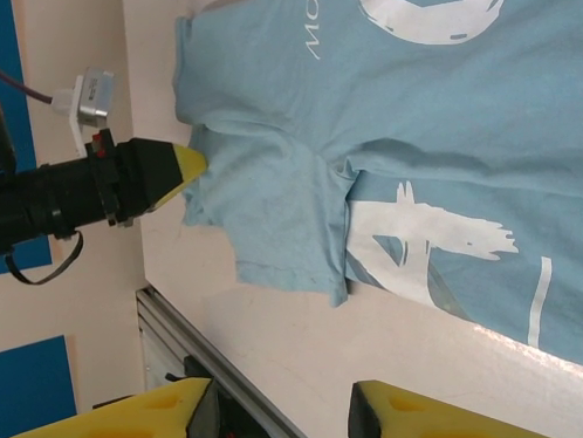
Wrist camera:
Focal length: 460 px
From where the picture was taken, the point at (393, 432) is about 3 inches away.
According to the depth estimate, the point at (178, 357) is 26 inches from the camera.
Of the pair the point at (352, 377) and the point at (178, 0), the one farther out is the point at (178, 0).
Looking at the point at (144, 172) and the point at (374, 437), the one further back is the point at (144, 172).
